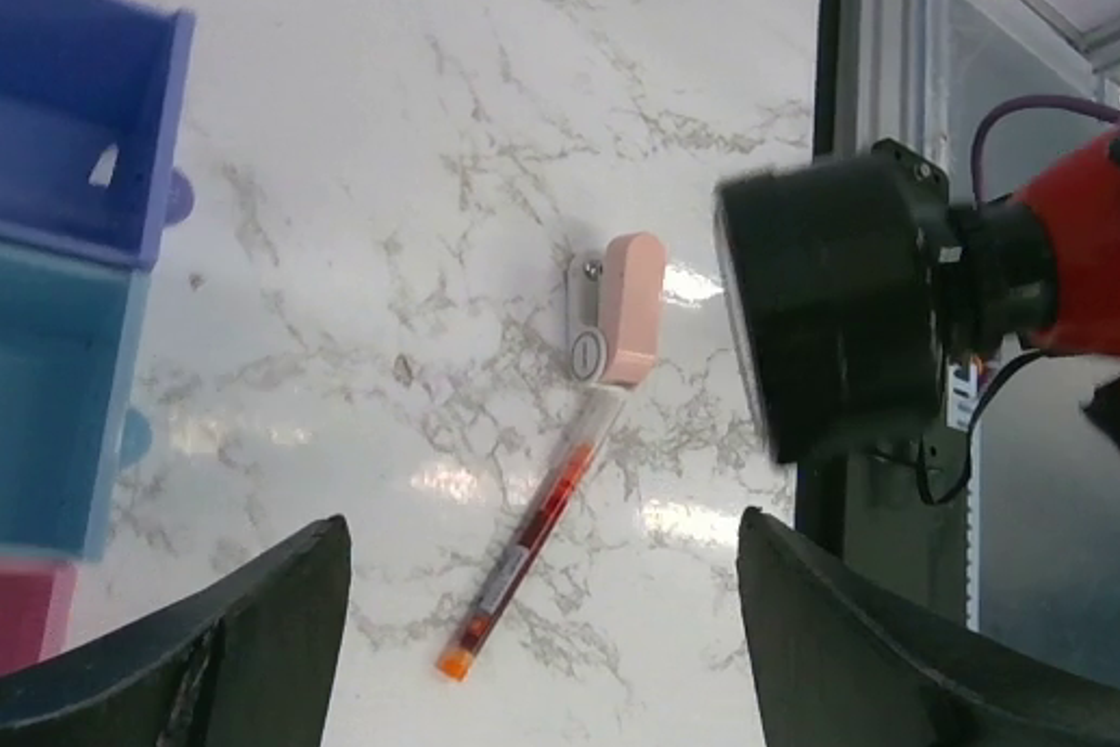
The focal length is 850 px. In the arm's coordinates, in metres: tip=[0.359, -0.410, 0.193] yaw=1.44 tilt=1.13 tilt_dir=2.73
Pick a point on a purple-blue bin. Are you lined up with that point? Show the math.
Purple-blue bin: at (1, 74)
Going straight down, the gripper lands at: (292, 560)
Offset right in the image: about -0.102 m
Offset up in the image: about 0.145 m
Image right, in the arm's axes = (cos(yaw), sin(yaw)) = (cos(1.44), sin(1.44)) = (0.130, 0.991)
Image up, in the arm's axes = (-sin(yaw), cos(yaw)) = (-0.991, 0.130)
Move = offset right * image right + offset up * image up = -0.102 * (0.130, 0.991) + 0.145 * (-0.991, 0.130) = (-0.157, -0.082) m
New position = tip + move = (0.359, -0.410) + (-0.157, -0.082) = (0.202, -0.492) m
Length of the move = sqrt((-0.157)^2 + (-0.082)^2) = 0.177 m
Lined up (within 0.02 m)? 0.177 >= 0.02, so no
